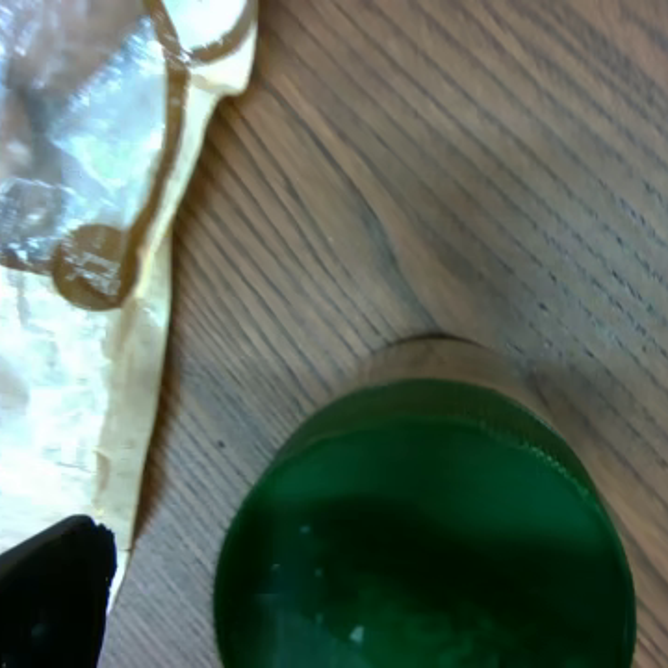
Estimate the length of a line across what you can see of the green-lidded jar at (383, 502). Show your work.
Real size ≈ 5.4 cm
Edges: (245, 502), (602, 502)
Size in the image = 602 - 245 = 357 px
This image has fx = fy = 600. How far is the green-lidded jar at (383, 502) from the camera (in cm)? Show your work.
Depth = focal length · real size / size in the image = 600 · 5.4 / 357 = 9.1 cm
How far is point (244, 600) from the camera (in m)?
0.092
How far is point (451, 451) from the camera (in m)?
0.088
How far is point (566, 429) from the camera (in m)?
0.173
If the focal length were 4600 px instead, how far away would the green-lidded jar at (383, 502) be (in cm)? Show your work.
Depth = focal length · real size / size in the image = 4600 · 5.4 / 357 = 69.6 cm
